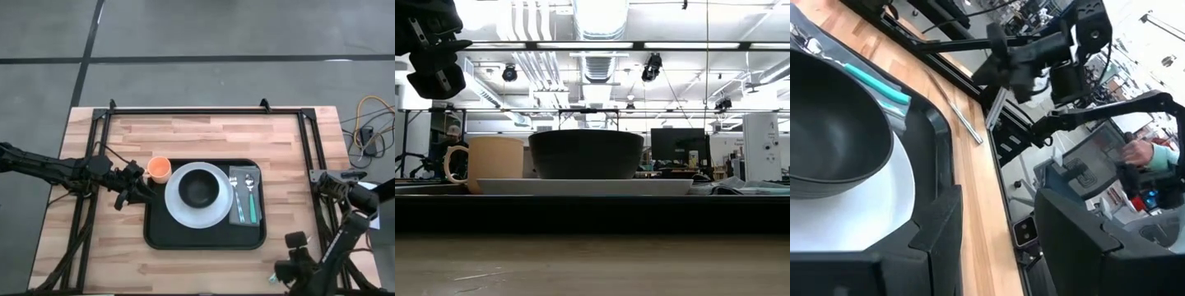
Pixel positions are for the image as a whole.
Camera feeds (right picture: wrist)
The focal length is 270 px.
Tell which is farther away: the thin metal rod at column 960, row 115 or the surface at column 821, row 175.
A) the thin metal rod at column 960, row 115
B) the surface at column 821, row 175
A
What depth does the camera see the surface at column 1160, row 238 at?
A) 104 cm
B) 51 cm
C) 25 cm
D) 209 cm
D
At what distance from the camera does the surface at column 984, row 226 appear?
A) 44 cm
B) 29 cm
C) 65 cm
D) 97 cm
A
Which is the more faraway one, the surface at column 944, row 222 or the surface at column 819, row 52?
A) the surface at column 819, row 52
B) the surface at column 944, row 222
A
What's the z-distance of the surface at column 1024, row 134 from the camera?
A) 195 cm
B) 90 cm
C) 425 cm
D) 41 cm
B
How far apart are the surface at column 944, row 222 and the thin metal rod at column 960, row 115 in real space, point to point?
A) 58 cm
B) 27 cm
A
